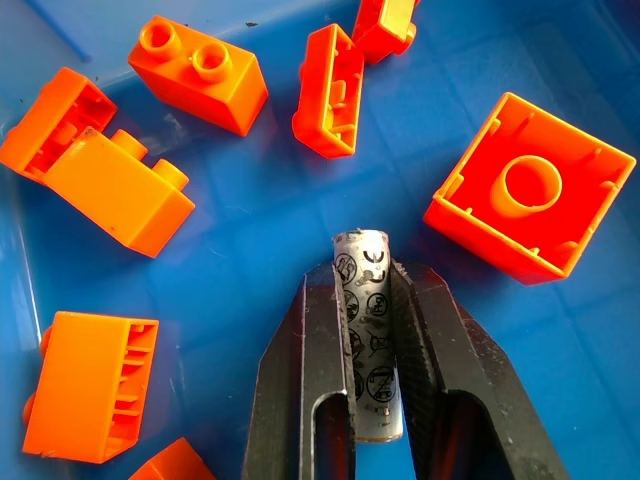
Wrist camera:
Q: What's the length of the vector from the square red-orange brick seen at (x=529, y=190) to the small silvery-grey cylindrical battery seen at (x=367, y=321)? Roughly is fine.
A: 5 cm.
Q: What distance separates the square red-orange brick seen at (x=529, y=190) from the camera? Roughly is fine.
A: 9 cm.
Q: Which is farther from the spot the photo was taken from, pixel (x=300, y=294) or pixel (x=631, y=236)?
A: Pixel (x=631, y=236).
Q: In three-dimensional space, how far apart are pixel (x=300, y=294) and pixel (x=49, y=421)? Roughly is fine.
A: 6 cm.
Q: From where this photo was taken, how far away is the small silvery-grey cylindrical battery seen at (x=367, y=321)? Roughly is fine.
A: 9 cm.
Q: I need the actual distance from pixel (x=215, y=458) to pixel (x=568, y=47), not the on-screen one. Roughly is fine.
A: 15 cm.
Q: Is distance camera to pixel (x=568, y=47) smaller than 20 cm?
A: Yes.
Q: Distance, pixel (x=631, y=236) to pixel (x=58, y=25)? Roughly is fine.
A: 16 cm.
